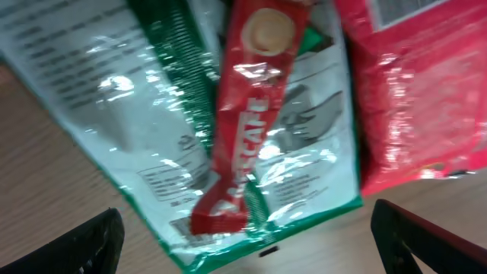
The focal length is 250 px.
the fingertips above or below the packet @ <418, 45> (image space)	below
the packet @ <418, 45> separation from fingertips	105 millimeters
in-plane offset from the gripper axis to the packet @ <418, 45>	right: 75 millimeters; up: 63 millimeters
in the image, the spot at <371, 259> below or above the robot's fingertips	below
